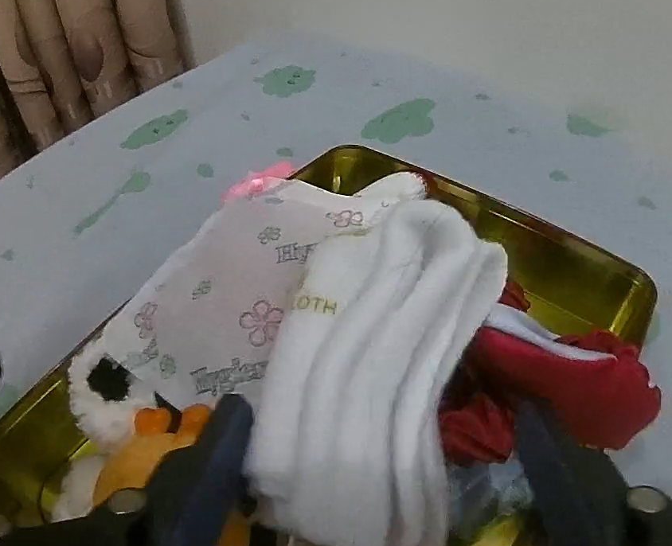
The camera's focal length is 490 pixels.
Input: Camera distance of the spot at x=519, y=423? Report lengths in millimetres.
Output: About 104 mm
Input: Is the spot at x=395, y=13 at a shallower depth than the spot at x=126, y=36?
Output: Yes
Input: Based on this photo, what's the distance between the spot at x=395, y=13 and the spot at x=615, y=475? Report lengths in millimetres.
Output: About 433 mm
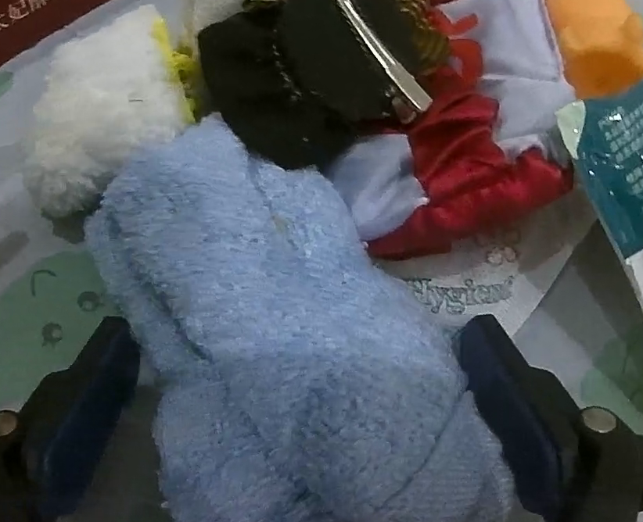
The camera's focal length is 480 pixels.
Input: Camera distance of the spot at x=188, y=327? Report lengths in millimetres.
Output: About 91 mm
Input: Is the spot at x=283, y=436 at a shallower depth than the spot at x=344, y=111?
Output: Yes
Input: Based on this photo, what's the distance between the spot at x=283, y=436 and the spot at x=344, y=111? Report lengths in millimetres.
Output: About 74 mm
